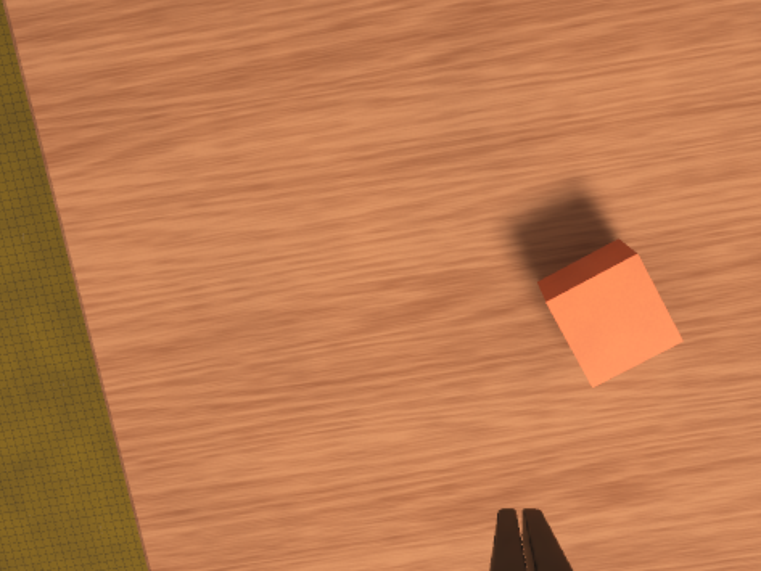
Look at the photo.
**Question:** Which one's nearer to the gripper jaws — pixel (525, 166) or the block @ (608, 311)?
**Answer:** The block @ (608, 311).

